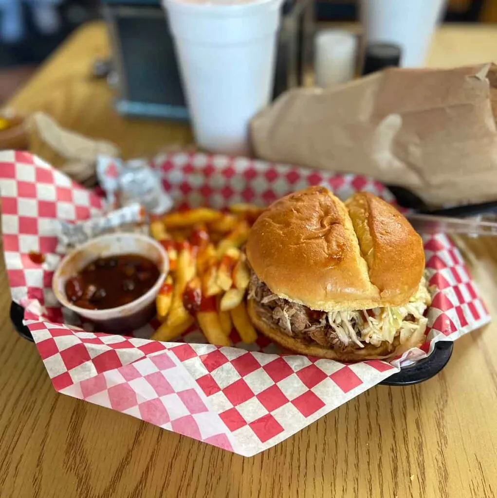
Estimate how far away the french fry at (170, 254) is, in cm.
35.1
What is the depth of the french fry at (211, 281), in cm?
31.8
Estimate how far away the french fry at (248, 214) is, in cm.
37.8
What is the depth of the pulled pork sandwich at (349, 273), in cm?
27.2
